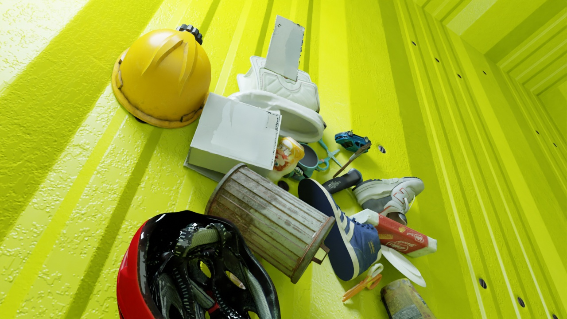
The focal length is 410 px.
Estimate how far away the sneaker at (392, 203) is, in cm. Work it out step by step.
Edge pixels: (352, 189), (423, 189)
Physical size across the line of sight ≈ 18.5 cm
Apparent size = 423 − 352 = 71 px
Distance = focal length × physical size ÷ apparent size = 410 × 18.5 ÷ 71 = 106.8 cm
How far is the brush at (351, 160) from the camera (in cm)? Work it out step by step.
Edge pixels: (333, 175), (371, 142)
Physical size across the line of sight ≈ 12.1 cm
Apparent size = √((371 − 333)² + (175 − 142)²) = 50 px
Distance = focal length × physical size ÷ apparent size = 410 × 12.1 ÷ 50 = 99.2 cm
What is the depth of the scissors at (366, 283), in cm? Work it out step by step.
Edge pixels: (344, 302), (382, 264)
Physical size across the line of sight ≈ 11.1 cm
Apparent size = √((382 − 344)² + (302 − 264)²) = 54 px
Distance = focal length × physical size ÷ apparent size = 410 × 11.1 ÷ 54 = 84.3 cm
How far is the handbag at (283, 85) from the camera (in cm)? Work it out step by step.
Edge pixels: (236, 75), (319, 98)
Physical size across the line of sight ≈ 21.9 cm
Apparent size = √((319 − 236)² + (98 − 75)²) = 86 px
Distance = focal length × physical size ÷ apparent size = 410 × 21.9 ÷ 86 = 104.4 cm
